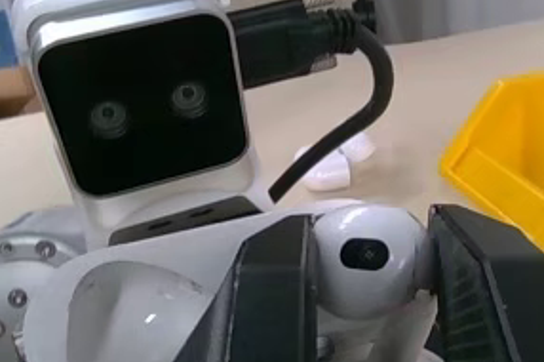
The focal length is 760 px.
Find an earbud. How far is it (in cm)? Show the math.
Location: (373, 248)
Endpoints: (368, 206), (376, 316)
Apparent size = √((376 − 368)² + (316 − 206)²) = 110 px
Actual size ≈ 1.4 cm
Distance = focal length × actual size ÷ apparent size = 760 × 1.4 ÷ 110 = 9.7 cm
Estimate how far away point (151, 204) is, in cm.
16.9
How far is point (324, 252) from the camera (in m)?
0.094
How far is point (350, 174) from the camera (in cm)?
50.2
